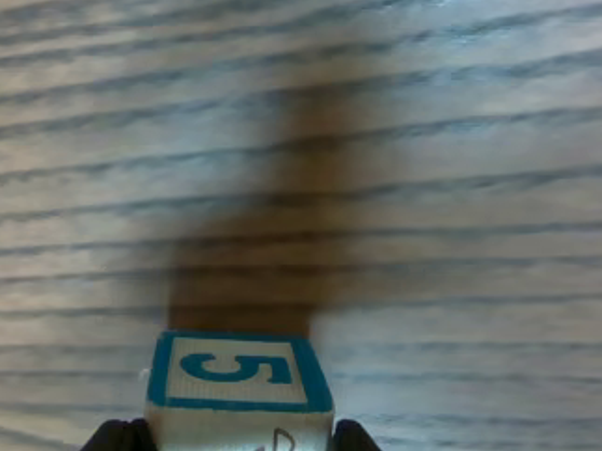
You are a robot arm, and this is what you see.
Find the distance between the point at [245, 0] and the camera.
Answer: About 4.2 inches
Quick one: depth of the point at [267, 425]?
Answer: About 3.4 inches
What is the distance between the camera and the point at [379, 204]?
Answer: About 4.5 inches
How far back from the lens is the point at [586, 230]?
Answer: About 4.6 inches
